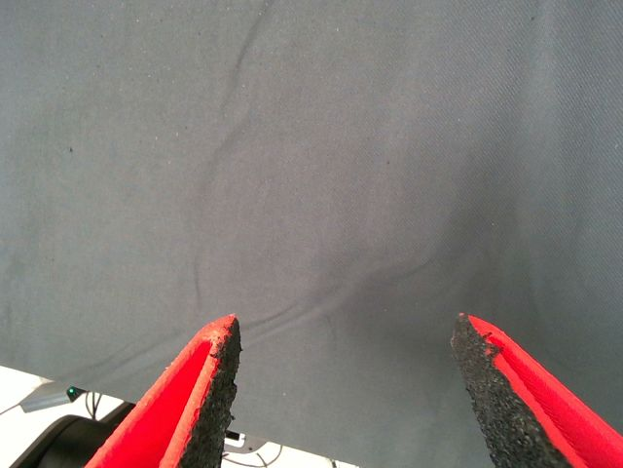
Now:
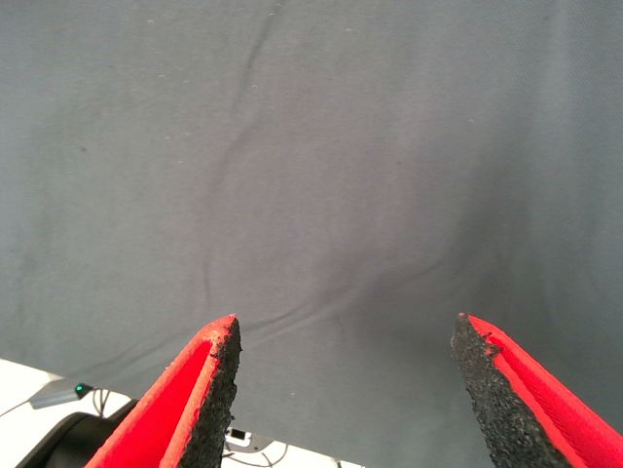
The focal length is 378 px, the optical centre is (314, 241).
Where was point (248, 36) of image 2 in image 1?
[236, 36]
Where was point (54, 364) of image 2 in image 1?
[42, 366]
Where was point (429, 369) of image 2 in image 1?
[420, 367]
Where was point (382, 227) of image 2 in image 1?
[371, 227]
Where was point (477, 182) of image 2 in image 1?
[466, 182]
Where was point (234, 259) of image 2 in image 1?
[224, 260]
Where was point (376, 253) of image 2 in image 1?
[366, 252]
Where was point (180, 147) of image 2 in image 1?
[169, 148]
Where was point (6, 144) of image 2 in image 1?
out of view
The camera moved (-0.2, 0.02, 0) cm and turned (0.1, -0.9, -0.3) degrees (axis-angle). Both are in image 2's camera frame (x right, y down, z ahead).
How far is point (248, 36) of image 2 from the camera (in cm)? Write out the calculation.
Match in image 1: (236, 36)
Lens distortion: small
Without the rotation = (236, 36) rotated by (-0.1, 0.9, 0.3) degrees = (243, 37)
Disparity in x = 243 - 248 = -5 px, too small to triangulate
Depth ≈ 17.1 cm
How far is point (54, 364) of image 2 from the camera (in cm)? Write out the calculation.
Match in image 1: (42, 366)
Lens distortion: small
Without the rotation = (42, 366) rotated by (-0.1, 0.9, 0.3) degrees = (50, 364)
Disparity in x = 50 - 54 = -4 px, too small to triangulate
Depth ≈ 24.0 cm
